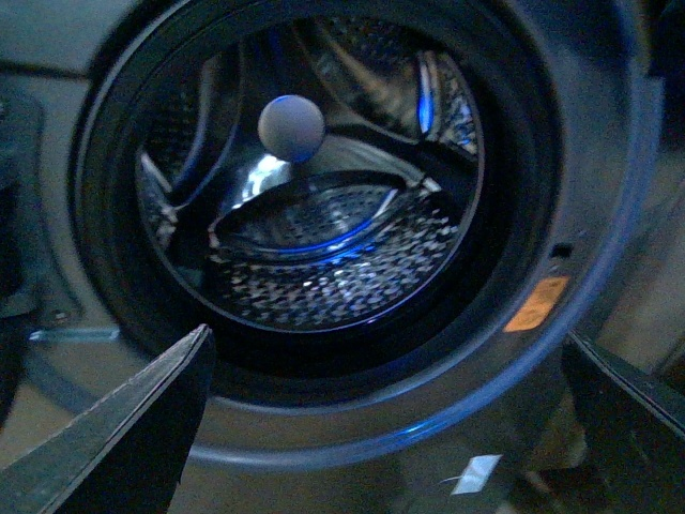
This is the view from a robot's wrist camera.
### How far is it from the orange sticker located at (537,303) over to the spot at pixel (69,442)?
Roughly 37.4 cm in a straight line.

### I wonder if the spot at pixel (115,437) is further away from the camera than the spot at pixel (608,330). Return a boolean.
False

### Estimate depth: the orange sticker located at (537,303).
37.2 cm or so.

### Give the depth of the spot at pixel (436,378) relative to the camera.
41.5 cm, roughly.

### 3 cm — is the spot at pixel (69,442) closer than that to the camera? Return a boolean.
False

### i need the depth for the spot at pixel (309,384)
I'd estimate 42.1 cm.

